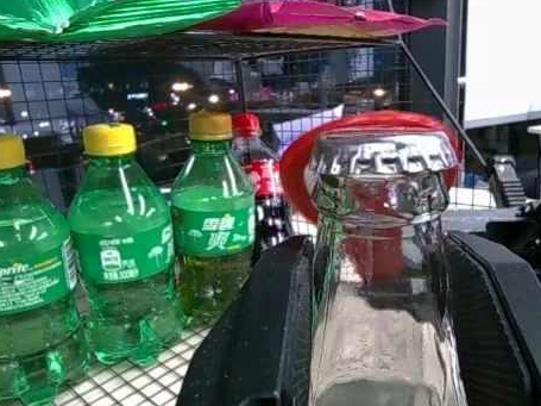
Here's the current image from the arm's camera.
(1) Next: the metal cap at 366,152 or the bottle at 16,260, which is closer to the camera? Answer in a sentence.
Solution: Between the metal cap at 366,152 and the bottle at 16,260, the one closer to the camera is the metal cap.
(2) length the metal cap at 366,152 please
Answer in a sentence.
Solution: From one end to the other, the metal cap at 366,152 is roughly 2.7 centimeters.
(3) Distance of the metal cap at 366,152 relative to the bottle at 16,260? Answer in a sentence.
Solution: Measured point to point, the bottle at 16,260 and the metal cap at 366,152 are 25.3 centimeters apart.
